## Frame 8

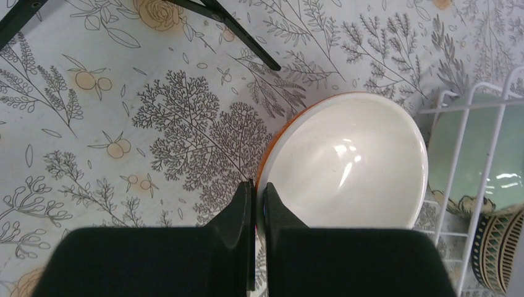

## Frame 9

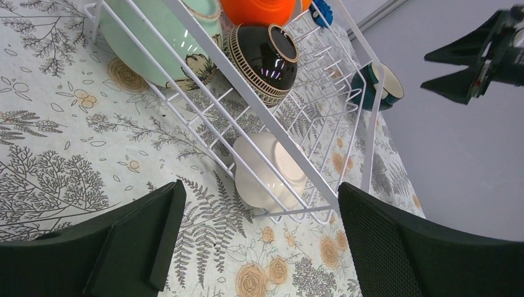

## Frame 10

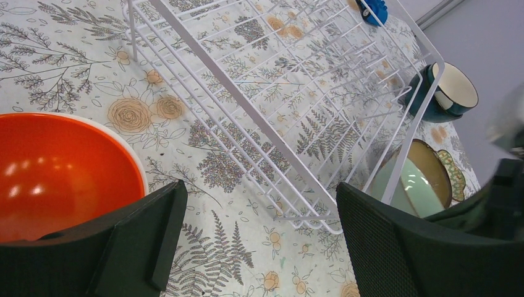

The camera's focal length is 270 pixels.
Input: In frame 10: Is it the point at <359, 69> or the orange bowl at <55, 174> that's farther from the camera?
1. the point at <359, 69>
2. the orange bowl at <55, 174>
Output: 1
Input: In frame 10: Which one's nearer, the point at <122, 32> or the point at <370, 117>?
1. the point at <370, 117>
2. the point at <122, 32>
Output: 2
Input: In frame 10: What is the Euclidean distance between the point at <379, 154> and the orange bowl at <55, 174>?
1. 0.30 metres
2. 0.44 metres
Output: 2
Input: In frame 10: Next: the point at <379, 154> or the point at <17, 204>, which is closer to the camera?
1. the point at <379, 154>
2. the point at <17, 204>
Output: 2
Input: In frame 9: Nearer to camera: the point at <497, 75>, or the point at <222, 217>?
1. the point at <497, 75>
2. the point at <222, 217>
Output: 2
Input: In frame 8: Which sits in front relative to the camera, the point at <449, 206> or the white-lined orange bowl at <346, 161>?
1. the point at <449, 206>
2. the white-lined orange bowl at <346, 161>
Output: 2
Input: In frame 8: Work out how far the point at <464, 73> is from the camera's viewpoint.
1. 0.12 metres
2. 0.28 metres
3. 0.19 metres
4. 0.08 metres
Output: 2
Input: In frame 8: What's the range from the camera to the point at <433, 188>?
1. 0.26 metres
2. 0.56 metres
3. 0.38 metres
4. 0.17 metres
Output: 1
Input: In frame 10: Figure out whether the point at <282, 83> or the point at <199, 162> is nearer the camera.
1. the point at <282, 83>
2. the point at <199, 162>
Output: 2
